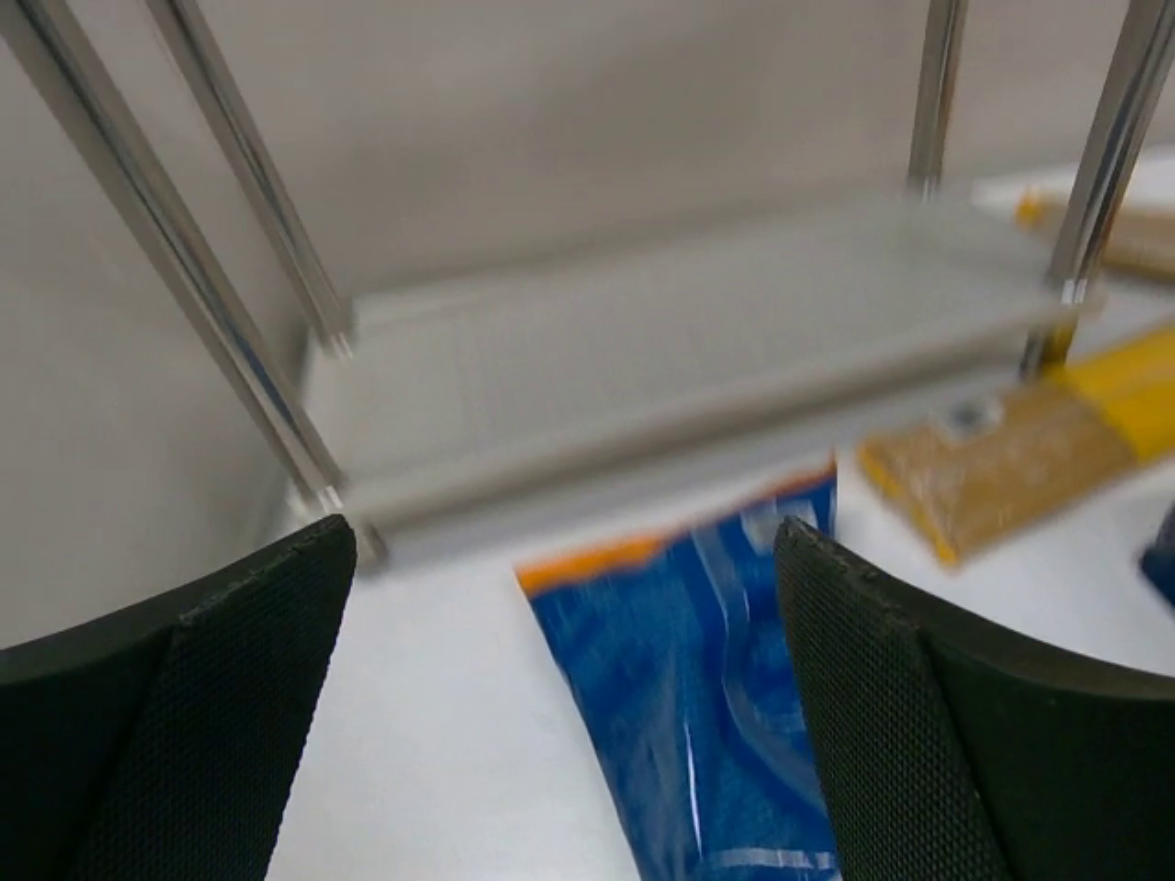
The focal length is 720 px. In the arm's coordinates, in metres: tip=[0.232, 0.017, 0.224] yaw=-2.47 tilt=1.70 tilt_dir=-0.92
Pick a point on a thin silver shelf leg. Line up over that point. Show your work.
Thin silver shelf leg: at (1141, 65)
Spot straight below the gripper: (649, 840)
Offset right in the picture ≈ 0.271 m
Offset up in the picture ≈ 0.281 m
Picture right, in the arm's axes = (cos(yaw), sin(yaw)) = (cos(-2.47), sin(-2.47)) = (-0.783, -0.622)
Picture up, in the arm's axes = (-sin(yaw), cos(yaw)) = (0.622, -0.783)
Move = offset right × picture right + offset up × picture up = 0.271 × (-0.783, -0.622) + 0.281 × (0.622, -0.783) = (-0.037, -0.389) m
Target = tip + move = (0.232, 0.017) + (-0.037, -0.389) = (0.195, -0.372) m
Distance to move = √((-0.037)² + (-0.389)²) = 0.391 m
Lined up before moving (within 0.02 m)? 0.391 ≥ 0.02, so no
